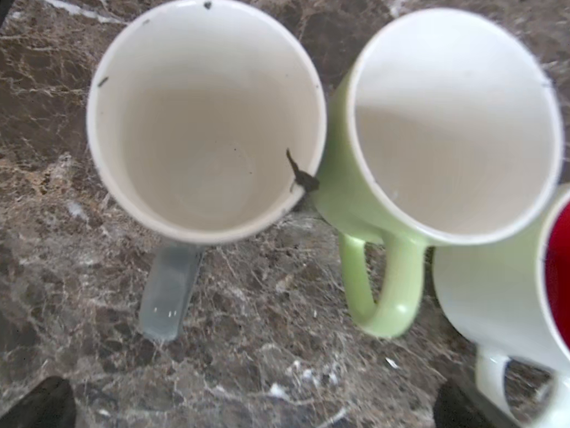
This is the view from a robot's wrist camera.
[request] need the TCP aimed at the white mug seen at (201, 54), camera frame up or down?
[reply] Up.
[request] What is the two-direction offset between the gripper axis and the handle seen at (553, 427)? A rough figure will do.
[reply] 13 centimeters right and 7 centimeters down.
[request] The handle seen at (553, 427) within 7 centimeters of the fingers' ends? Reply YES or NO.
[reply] NO.
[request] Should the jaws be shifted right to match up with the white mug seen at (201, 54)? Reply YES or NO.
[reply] NO.
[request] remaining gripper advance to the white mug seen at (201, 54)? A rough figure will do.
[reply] 9 centimeters.
